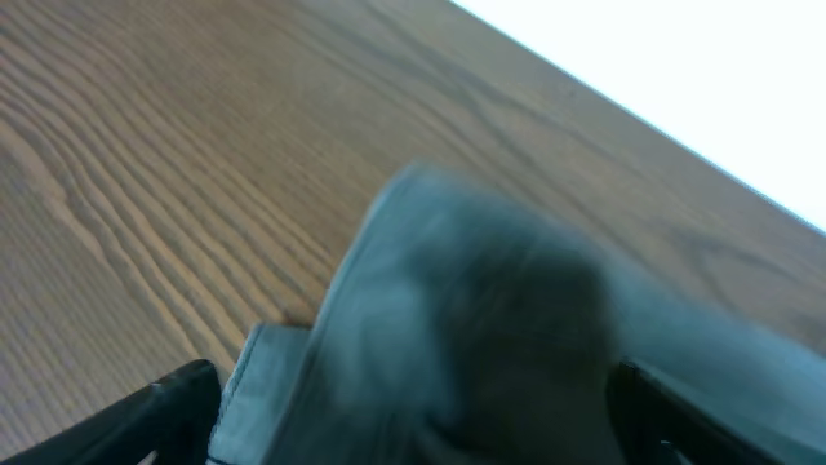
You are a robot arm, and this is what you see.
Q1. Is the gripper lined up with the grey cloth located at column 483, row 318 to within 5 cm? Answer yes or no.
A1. no

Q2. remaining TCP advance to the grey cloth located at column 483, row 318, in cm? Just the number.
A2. 11.1

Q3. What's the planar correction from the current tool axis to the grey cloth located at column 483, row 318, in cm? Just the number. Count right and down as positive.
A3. (3.6, 6.7)

